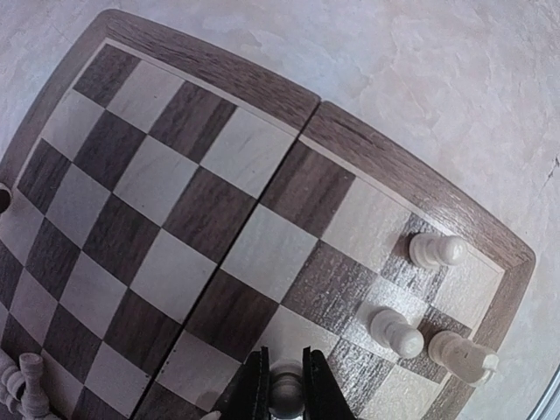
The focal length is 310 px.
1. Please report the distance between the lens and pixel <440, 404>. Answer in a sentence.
Pixel <440, 404> sits 11.8 cm from the camera.
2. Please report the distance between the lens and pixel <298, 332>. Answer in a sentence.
Pixel <298, 332> sits 12.0 cm from the camera.
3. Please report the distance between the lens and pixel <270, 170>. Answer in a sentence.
Pixel <270, 170> sits 12.6 cm from the camera.
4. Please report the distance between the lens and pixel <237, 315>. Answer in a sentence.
Pixel <237, 315> sits 12.0 cm from the camera.
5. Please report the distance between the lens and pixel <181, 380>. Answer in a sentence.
Pixel <181, 380> sits 11.6 cm from the camera.
